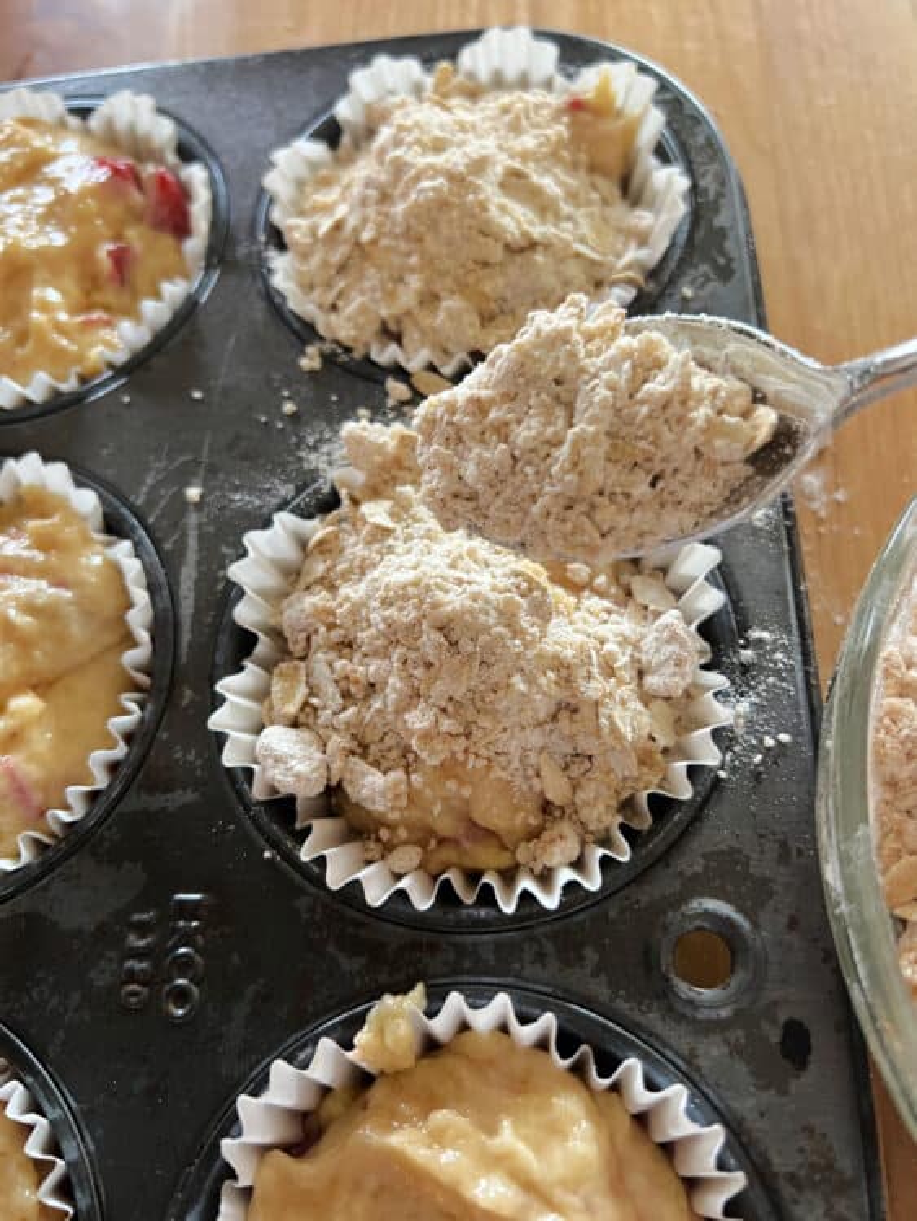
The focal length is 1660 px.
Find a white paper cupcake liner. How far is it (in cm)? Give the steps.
Location: (341, 839)
Edge pixels: (219, 707), (717, 765)
Size in pixels = √((717 − 219)² + (765 − 707)²) = 501 px
Real size ≈ 6.8 cm
Distance = focal length × real size / size in pixels = 1660 × 6.8 / 501 = 22.5 cm
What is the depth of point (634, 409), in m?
0.20
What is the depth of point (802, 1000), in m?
0.21
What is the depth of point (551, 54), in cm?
26.8
